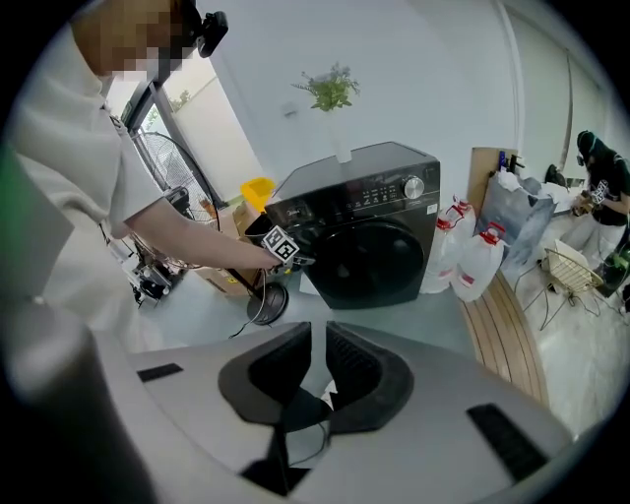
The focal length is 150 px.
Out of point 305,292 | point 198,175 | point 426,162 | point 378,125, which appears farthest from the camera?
point 198,175

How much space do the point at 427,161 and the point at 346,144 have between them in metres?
0.321

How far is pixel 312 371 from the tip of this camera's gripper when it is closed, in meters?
0.955

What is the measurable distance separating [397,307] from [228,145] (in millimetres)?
1970

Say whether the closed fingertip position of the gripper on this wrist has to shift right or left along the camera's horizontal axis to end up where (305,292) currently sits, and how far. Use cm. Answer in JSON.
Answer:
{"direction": "left", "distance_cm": 10.0}

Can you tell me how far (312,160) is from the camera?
3.274 feet

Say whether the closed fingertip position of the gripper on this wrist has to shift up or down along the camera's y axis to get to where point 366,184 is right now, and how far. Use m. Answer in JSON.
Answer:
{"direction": "up", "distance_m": 0.246}

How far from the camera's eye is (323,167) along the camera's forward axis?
0.606 meters

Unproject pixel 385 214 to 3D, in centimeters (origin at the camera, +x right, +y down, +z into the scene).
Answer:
(21.3, -12.2, 44.5)

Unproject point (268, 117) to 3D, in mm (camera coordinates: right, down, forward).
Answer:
(-346, -929, 793)

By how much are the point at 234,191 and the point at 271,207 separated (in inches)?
54.62

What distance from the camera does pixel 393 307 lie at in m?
0.886

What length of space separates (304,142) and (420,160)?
85.6 cm

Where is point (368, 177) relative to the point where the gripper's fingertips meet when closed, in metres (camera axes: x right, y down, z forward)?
(0.147, -0.261, 0.273)

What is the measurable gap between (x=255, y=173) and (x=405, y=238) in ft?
4.752

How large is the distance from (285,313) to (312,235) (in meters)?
0.850

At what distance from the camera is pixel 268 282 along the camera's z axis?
146.0 centimetres

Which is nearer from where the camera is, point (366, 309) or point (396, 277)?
point (396, 277)

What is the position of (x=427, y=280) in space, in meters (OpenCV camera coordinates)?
(0.630, 0.160, 0.743)

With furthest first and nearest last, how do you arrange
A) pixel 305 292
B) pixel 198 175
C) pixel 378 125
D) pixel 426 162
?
pixel 198 175
pixel 305 292
pixel 378 125
pixel 426 162

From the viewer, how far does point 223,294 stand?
4.878 ft

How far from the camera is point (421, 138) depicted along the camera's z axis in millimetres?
771

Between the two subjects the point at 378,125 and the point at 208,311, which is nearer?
the point at 378,125

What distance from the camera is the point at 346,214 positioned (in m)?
0.464

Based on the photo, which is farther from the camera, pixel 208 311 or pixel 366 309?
pixel 208 311

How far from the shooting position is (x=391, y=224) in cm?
45.7

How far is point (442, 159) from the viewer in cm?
83.6
